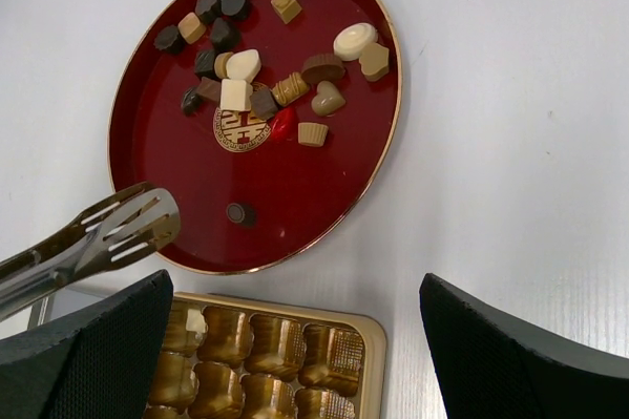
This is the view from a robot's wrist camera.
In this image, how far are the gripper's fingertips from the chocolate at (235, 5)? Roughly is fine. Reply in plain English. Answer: 35 centimeters in a straight line.
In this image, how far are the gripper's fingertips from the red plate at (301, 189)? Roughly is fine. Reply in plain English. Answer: 21 centimeters in a straight line.
